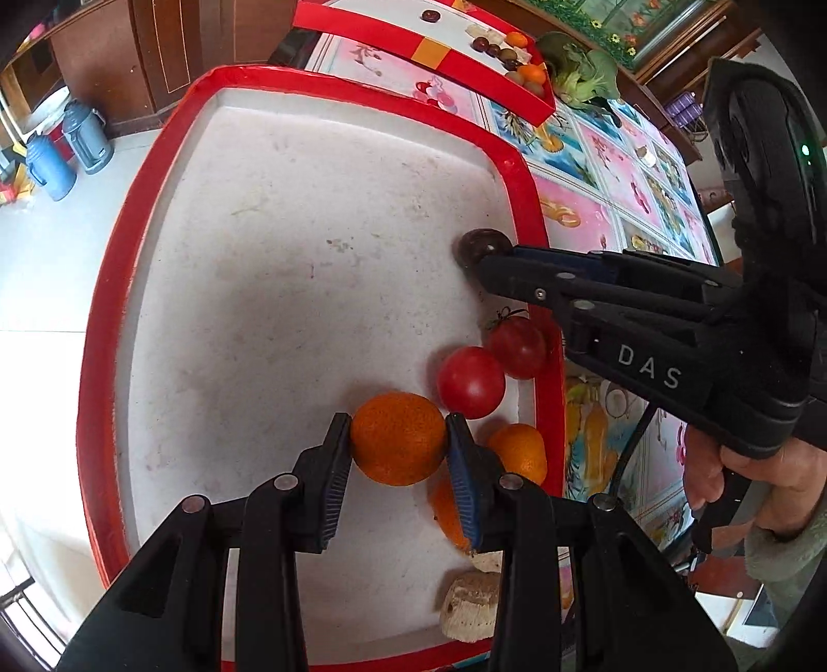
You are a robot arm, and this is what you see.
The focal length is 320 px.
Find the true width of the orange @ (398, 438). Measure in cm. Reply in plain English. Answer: A grasp on the orange @ (398, 438) requires a jaw opening of about 3 cm.
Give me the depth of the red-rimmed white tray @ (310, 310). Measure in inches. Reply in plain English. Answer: The camera is separated from the red-rimmed white tray @ (310, 310) by 5 in.
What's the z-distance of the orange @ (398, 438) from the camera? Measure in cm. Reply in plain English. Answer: The orange @ (398, 438) has a depth from the camera of 10 cm.
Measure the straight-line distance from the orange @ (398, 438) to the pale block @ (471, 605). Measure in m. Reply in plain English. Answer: Measured in 3D, the distance from the orange @ (398, 438) to the pale block @ (471, 605) is 0.09 m.
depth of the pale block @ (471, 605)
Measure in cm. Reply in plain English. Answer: The pale block @ (471, 605) is at a depth of 10 cm.
